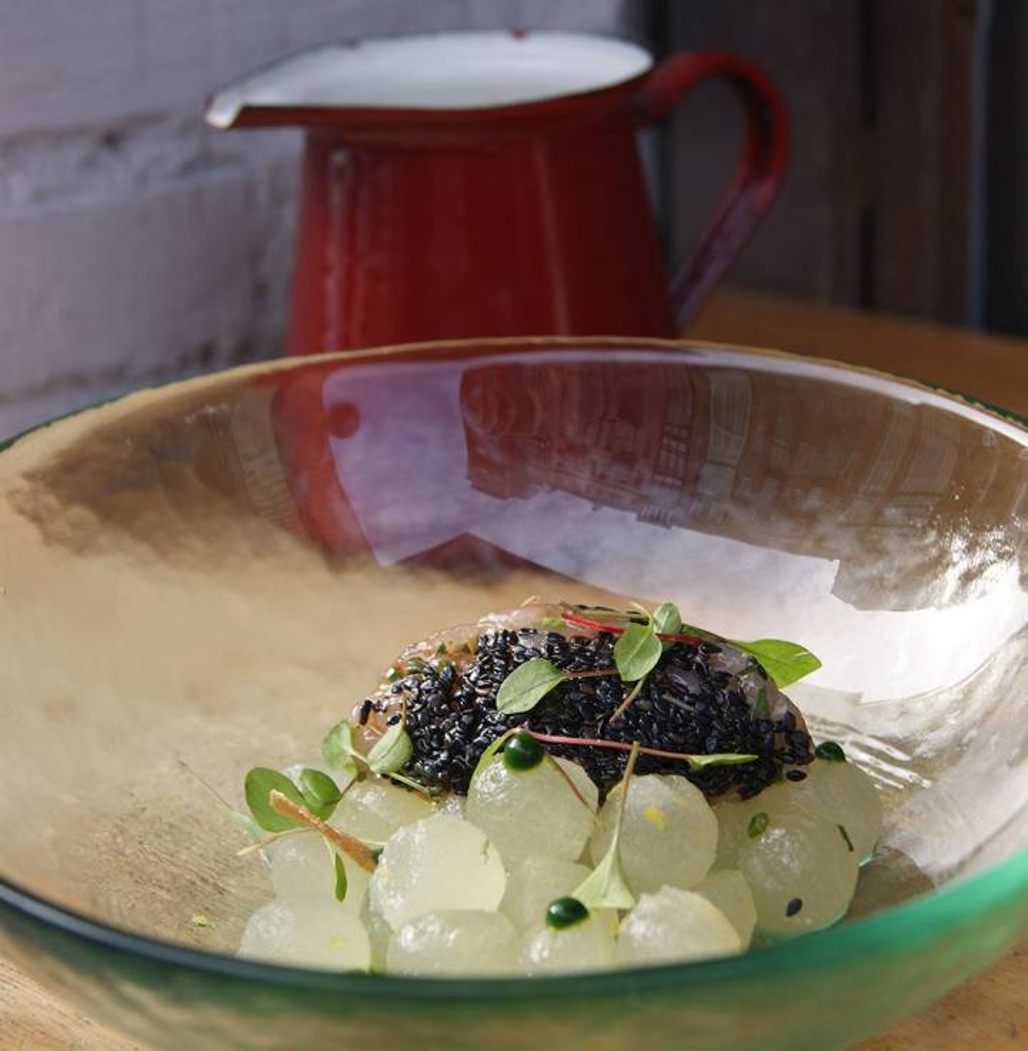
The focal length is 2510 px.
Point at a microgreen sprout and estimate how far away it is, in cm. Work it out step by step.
Position in the image: (610, 864)
Opposite edges: (601, 907), (636, 741)
Apparent size = sqrt((636 - 601)^2 + (907 - 741)^2) = 170 px
True size ≈ 3.0 cm
Depth = focal length * true size / apparent size = 2510 * 3.0 / 170 = 44.3 cm
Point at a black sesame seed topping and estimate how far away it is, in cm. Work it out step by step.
Position in the image: (590, 706)
Opposite edges: (380, 701), (808, 740)
Apparent size = sqrt((808 - 380)^2 + (740 - 701)^2) = 430 px
True size ≈ 8.3 cm
Depth = focal length * true size / apparent size = 2510 * 8.3 / 430 = 48.4 cm
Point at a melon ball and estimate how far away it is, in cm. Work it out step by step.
Position in the image: (436, 870)
Opposite edges: (369, 887), (499, 857)
Apparent size = sqrt((499 - 369)^2 + (887 - 857)^2) = 133 px
True size ≈ 2.4 cm
Depth = focal length * true size / apparent size = 2510 * 2.4 / 133 = 45.3 cm
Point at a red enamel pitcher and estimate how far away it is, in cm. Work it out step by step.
Position in the image: (494, 186)
Opposite edges: (216, 126), (777, 182)
Apparent size = sqrt((777 - 216)^2 + (182 - 126)^2) = 564 px
True size ≈ 16.4 cm
Depth = focal length * true size / apparent size = 2510 * 16.4 / 564 = 73.0 cm
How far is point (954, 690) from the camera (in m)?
0.522
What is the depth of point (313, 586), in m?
0.574
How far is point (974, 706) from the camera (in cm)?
51.4
